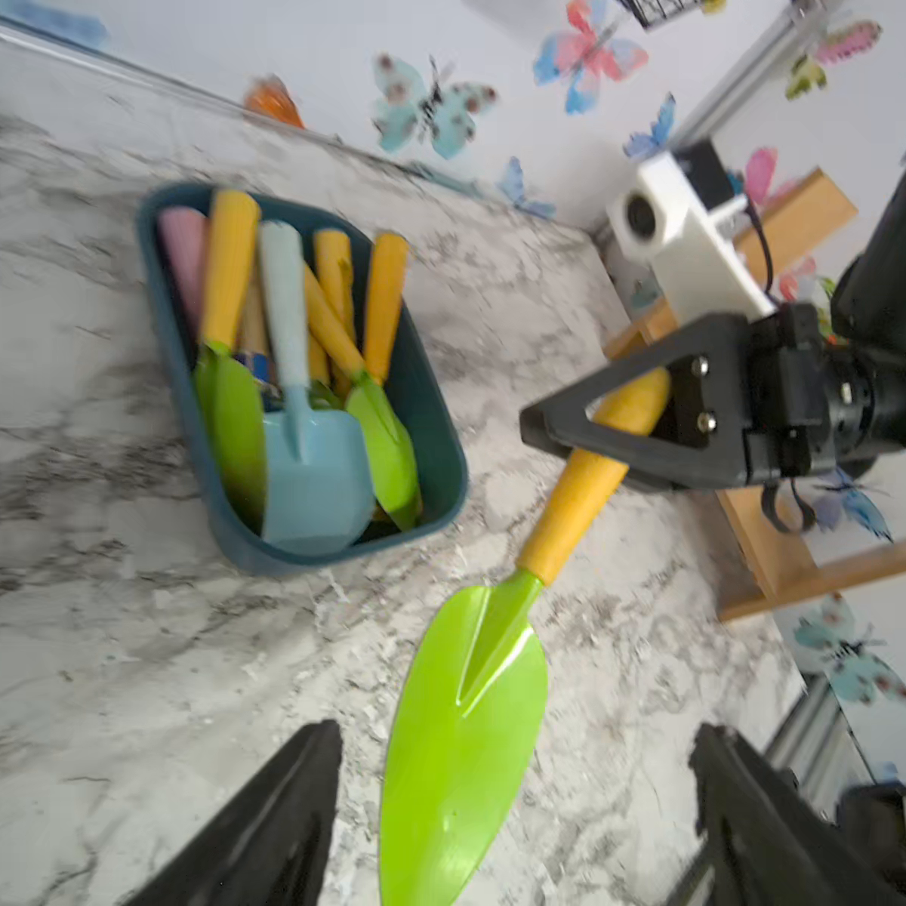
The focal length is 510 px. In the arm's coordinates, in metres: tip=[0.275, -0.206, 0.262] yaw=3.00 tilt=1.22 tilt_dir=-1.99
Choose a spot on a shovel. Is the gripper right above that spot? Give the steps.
Shovel: pixel (471, 706)
Spot straight below the gripper: (214, 828)
Error right in the image: about 0.037 m
Error up in the image: about 0.025 m
Image right, in the arm's axes = (cos(yaw), sin(yaw)) = (cos(3.00), sin(3.00)) = (-0.990, 0.141)
Image up, in the arm's axes = (-sin(yaw), cos(yaw)) = (-0.141, -0.990)
Move = error right * image right + error up * image up = 0.037 * (-0.990, 0.141) + 0.025 * (-0.141, -0.990) = (-0.040, -0.020) m
New position = tip + move = (0.275, -0.206) + (-0.040, -0.020) = (0.235, -0.226) m
Length of the move = sqrt((-0.040)^2 + (-0.020)^2) = 0.045 m
Lined up (within 0.02 m)? 0.045 >= 0.02, so no
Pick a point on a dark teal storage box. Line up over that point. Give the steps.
Dark teal storage box: pixel (415, 398)
Spot straight below the gripper: (214, 828)
Error right in the image: about 0.045 m
Error up in the image: about 0.257 m
Image right, in the arm's axes = (cos(yaw), sin(yaw)) = (cos(3.00), sin(3.00)) = (-0.990, 0.141)
Image up, in the arm's axes = (-sin(yaw), cos(yaw)) = (-0.141, -0.990)
Move = error right * image right + error up * image up = 0.045 * (-0.990, 0.141) + 0.257 * (-0.141, -0.990) = (-0.081, -0.248) m
New position = tip + move = (0.275, -0.206) + (-0.081, -0.248) = (0.194, -0.454) m
Length of the move = sqrt((-0.081)^2 + (-0.248)^2) = 0.261 m
Lined up before the move (within 0.02 m)? 0.261 >= 0.02, so no
